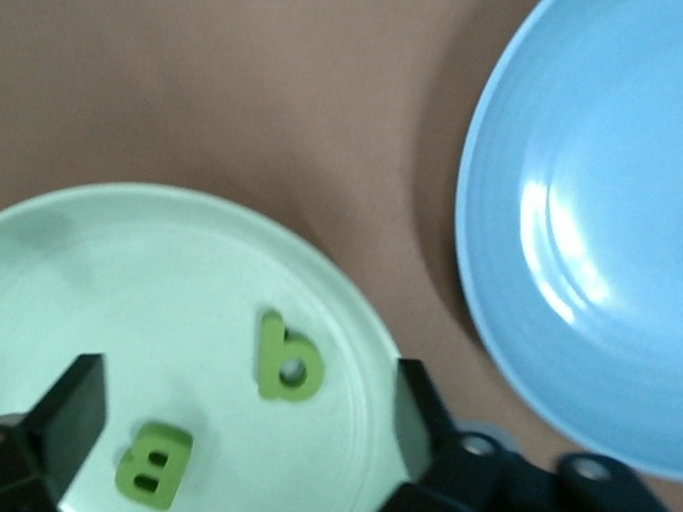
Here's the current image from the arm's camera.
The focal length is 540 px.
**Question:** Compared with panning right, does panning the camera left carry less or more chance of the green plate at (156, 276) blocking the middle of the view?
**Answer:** More

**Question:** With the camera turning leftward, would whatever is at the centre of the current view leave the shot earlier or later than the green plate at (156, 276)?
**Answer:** Earlier

